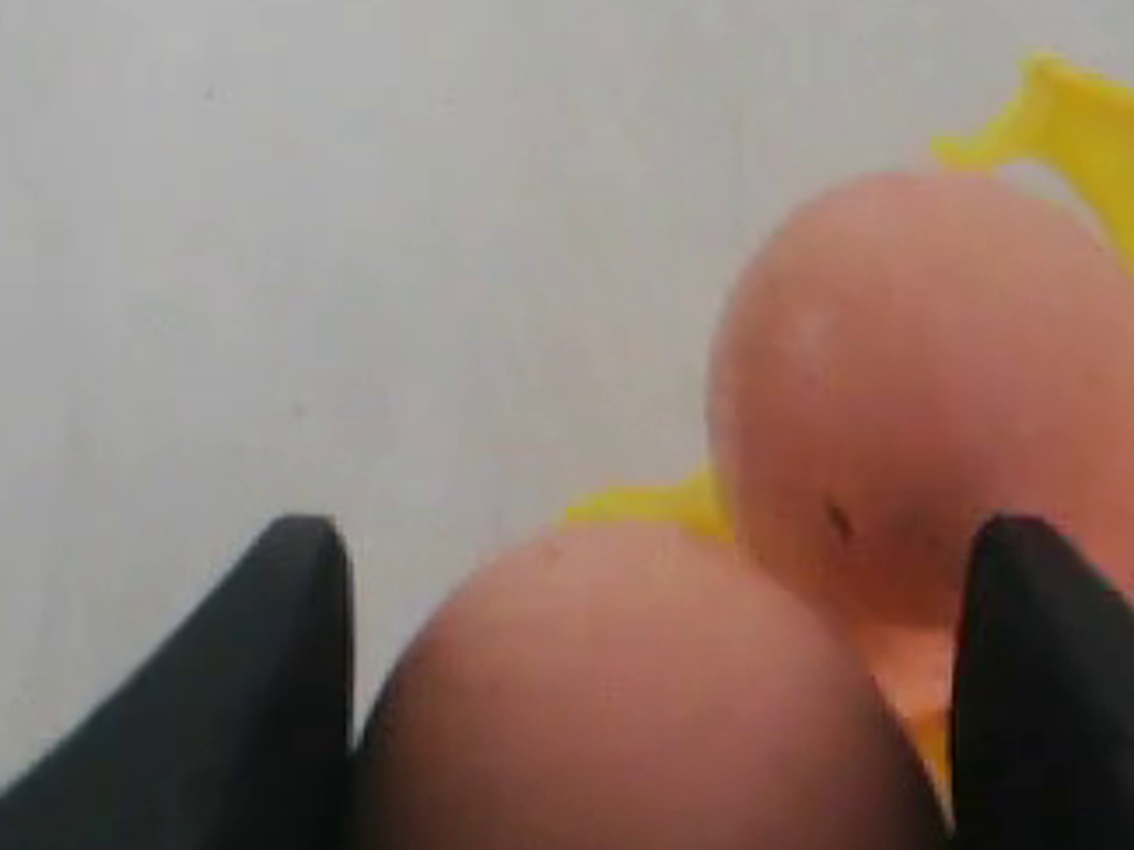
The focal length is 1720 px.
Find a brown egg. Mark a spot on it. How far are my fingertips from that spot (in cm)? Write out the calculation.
Where the fingertips would meet: at (665, 639), depth ≈ 12.0 cm
Brown egg: at (652, 848), depth ≈ 9.4 cm
Ahead = object depth − fingertip depth = 9.4 − 12.0 = -2.6 cm
Right of the fingertips ≈ -0.1 cm
Down from the fingertips ≈ 0.4 cm
Total distance = √(ahead² + right² + down²) = √((-2.6)² + (-0.1)² + 0.4²) = 2.6 cm
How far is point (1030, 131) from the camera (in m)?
0.232
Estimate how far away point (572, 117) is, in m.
0.258
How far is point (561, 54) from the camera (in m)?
0.266
